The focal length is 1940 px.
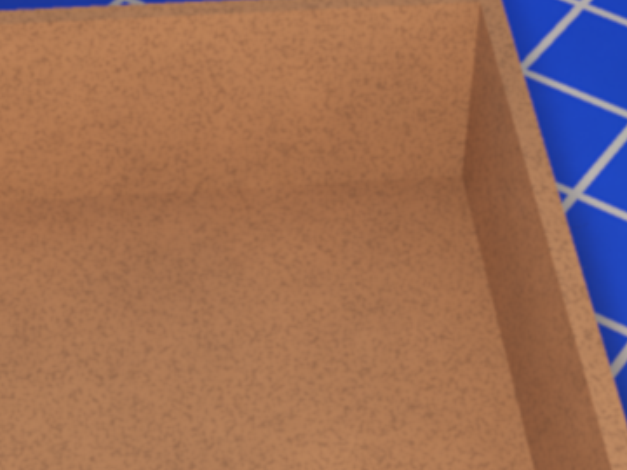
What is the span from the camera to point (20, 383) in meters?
0.58

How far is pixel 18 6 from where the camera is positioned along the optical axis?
717mm

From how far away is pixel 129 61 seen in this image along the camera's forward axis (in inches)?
23.70

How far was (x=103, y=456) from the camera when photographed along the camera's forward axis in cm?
55.9

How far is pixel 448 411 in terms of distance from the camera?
574mm

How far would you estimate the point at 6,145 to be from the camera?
24.39 inches

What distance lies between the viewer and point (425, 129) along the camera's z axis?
2.082 feet

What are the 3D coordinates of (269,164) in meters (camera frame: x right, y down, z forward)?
(-0.015, -0.023, 0.637)

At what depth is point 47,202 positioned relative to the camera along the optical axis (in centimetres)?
63.6

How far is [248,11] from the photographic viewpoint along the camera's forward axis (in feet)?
1.95
